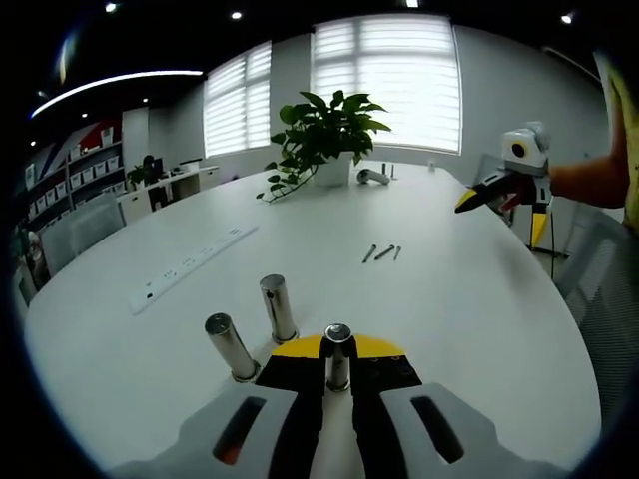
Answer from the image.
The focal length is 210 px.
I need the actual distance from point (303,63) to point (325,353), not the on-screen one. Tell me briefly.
~2.98 m
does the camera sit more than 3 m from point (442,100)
No
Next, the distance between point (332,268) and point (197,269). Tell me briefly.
approx 0.21 m
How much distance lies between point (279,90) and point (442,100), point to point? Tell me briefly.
That's roughly 2.03 m.
